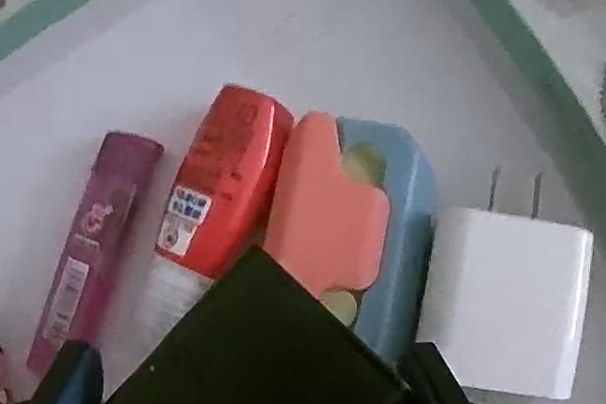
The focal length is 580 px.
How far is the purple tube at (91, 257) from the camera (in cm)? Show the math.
Physical span: about 1.8 cm
Endpoints: (63, 247), (121, 268)
Apparent span = sqrt((121 - 63)^2 + (268 - 247)^2) = 62 px
Depth = focal length * physical span / apparent span = 580 * 1.8 / 62 = 16.8 cm
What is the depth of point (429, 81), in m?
0.16
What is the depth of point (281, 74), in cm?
17.2
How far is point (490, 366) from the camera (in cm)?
11.6
